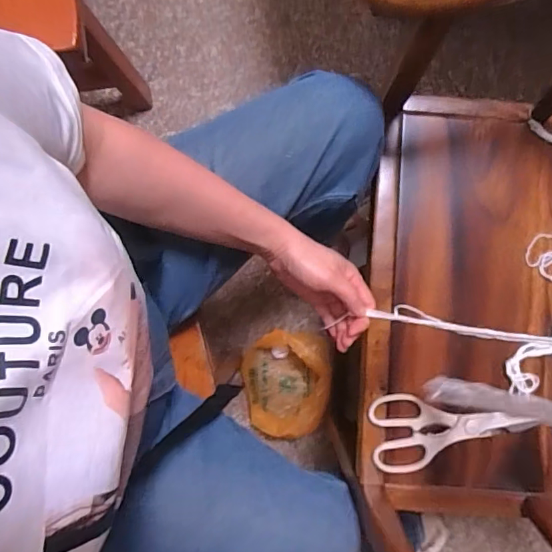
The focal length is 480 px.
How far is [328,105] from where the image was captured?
0.471 metres

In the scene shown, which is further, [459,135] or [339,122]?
[459,135]

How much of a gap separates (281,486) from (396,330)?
8.77 inches

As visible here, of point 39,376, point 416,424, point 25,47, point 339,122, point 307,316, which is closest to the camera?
point 39,376

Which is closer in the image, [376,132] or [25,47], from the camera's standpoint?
[25,47]

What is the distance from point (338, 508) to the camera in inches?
22.06

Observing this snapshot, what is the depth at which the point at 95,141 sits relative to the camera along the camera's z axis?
38.9 centimetres

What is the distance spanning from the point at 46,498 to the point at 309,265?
29.9 cm

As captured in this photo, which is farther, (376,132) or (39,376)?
(376,132)

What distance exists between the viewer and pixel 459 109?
625 millimetres

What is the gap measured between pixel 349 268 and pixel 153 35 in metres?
0.924

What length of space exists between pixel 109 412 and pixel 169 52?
1052mm

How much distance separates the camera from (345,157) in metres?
0.487

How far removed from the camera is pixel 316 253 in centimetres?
47.7

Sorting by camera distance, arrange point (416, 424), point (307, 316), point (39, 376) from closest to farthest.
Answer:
1. point (39, 376)
2. point (416, 424)
3. point (307, 316)

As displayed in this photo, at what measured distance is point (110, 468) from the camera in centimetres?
26.9

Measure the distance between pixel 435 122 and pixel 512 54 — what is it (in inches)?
25.34

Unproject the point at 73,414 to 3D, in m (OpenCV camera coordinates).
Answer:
(-0.103, 0.070, 0.255)

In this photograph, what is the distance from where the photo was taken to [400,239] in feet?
2.024

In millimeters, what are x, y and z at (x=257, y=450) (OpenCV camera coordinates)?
(-20, 201, 580)

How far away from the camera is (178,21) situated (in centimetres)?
114.5

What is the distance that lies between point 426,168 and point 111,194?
0.421 m

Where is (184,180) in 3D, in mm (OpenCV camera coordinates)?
(-84, -89, 436)
